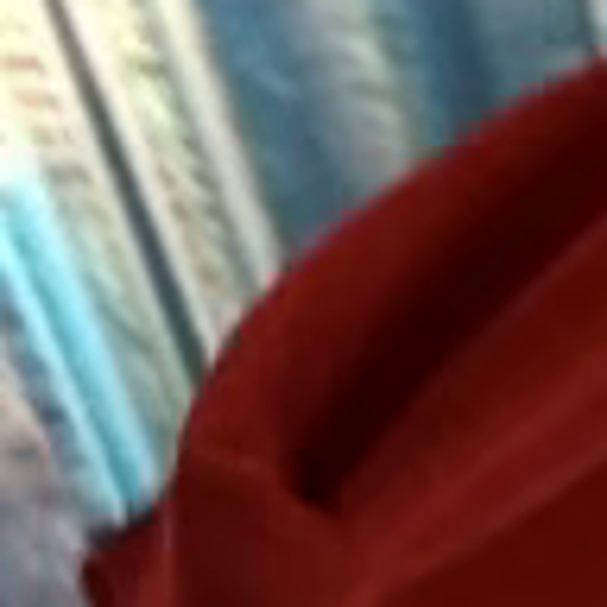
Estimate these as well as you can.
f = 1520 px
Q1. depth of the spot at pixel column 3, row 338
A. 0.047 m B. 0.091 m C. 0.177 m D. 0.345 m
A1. D.

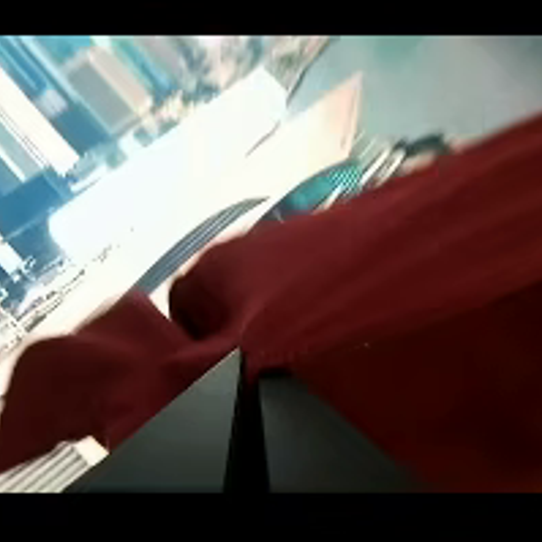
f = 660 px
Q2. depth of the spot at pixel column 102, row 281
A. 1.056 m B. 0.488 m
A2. B.

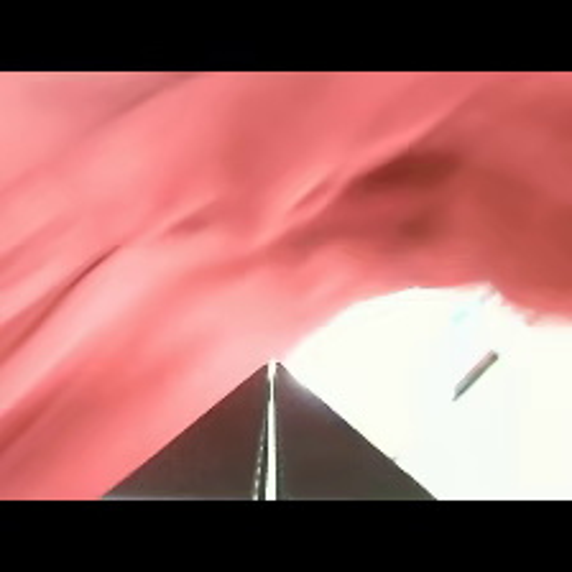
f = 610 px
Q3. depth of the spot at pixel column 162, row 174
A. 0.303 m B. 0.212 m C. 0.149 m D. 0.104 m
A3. B.

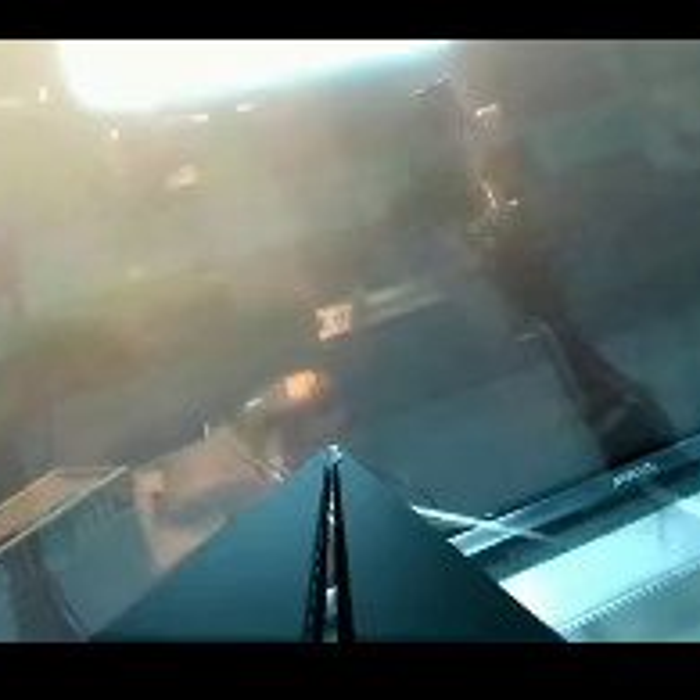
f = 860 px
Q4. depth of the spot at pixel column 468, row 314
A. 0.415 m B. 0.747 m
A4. A.

